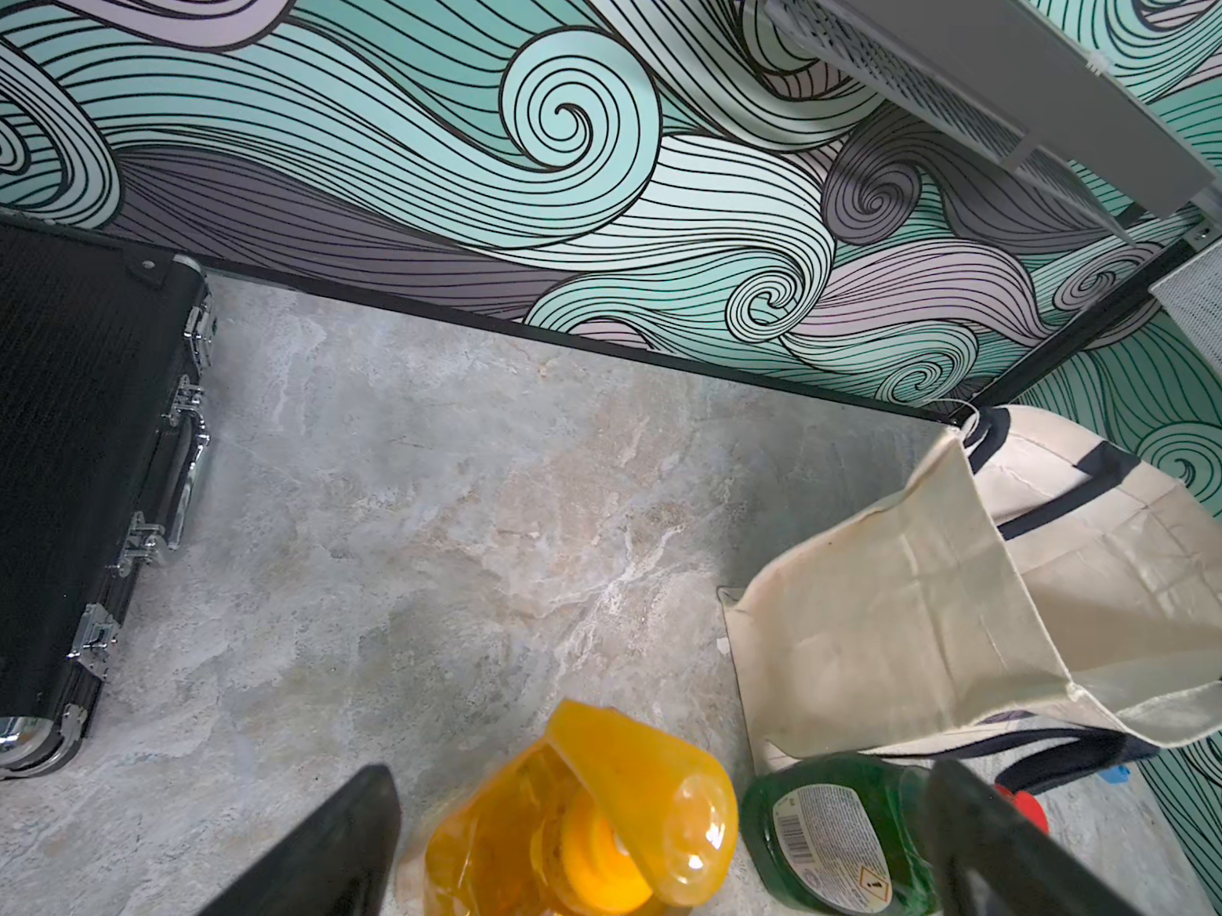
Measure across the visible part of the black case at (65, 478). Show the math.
Physical size ≈ 29.4 cm
Edge pixels: (65, 230), (65, 761)
Size in the image = 761 − 230 = 531 px
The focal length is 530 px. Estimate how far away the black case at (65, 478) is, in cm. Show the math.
Depth = focal length × physical size ÷ size in the image = 530 × 29.4 ÷ 531 = 29.3 cm
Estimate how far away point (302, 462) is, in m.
0.387
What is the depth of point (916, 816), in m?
0.291
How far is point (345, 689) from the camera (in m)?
0.331
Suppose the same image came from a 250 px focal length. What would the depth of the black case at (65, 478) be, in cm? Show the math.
Depth = focal length × physical size ÷ size in the image = 250 × 29.4 ÷ 531 = 13.8 cm
